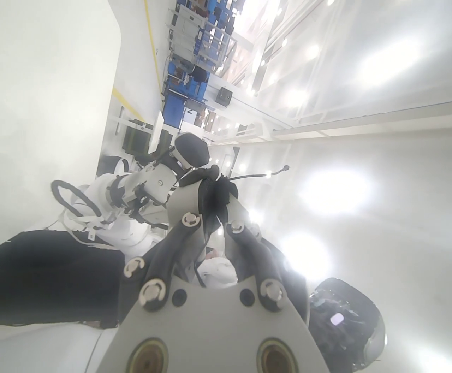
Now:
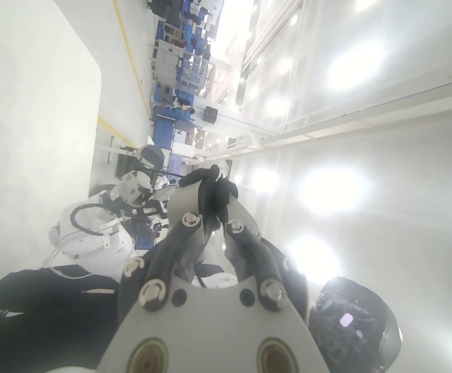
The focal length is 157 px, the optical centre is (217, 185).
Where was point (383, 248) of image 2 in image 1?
[375, 255]
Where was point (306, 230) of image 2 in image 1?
[302, 227]
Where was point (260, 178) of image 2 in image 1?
[265, 170]
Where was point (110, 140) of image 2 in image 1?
[119, 111]
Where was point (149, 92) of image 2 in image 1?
[163, 64]
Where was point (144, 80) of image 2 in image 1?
[159, 50]
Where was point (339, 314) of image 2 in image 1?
[331, 312]
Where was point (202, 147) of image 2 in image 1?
[211, 131]
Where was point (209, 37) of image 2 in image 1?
[234, 9]
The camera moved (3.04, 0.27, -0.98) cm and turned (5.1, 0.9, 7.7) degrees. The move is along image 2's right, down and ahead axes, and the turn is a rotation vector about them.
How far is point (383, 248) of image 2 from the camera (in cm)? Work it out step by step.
In image 1: (375, 255)
Lens distortion: small
With the camera's turn undone = (375, 255) rotated by (-5.1, -0.9, -7.7) degrees = (385, 248)
Parallax in x = 385 - 383 = 2 px, too small to triangulate
Depth by eye ~ 307.0 cm
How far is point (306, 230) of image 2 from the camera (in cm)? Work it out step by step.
In image 1: (302, 227)
Lens distortion: small
With the camera's turn undone = (302, 227) rotated by (-5.1, -0.9, -7.7) degrees = (307, 230)
Parallax in x = 307 - 306 = 1 px, too small to triangulate
Depth by eye ~ 439.1 cm
